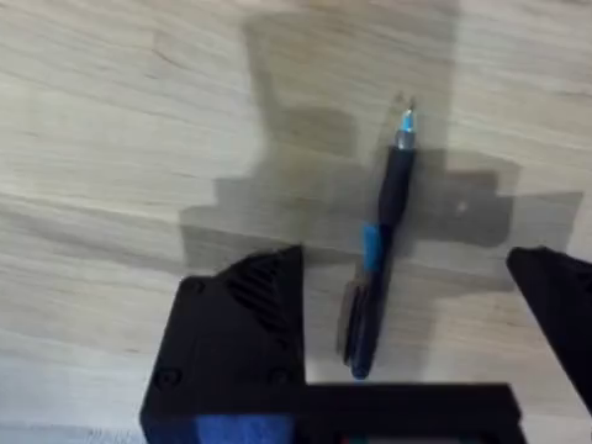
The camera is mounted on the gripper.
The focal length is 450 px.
The range from the camera to the pen near (378, 267) is 207 mm.
The range from the camera to the spot at pixel (360, 232) is 206 mm.
The range from the camera to the spot at pixel (14, 343) is 220 mm.
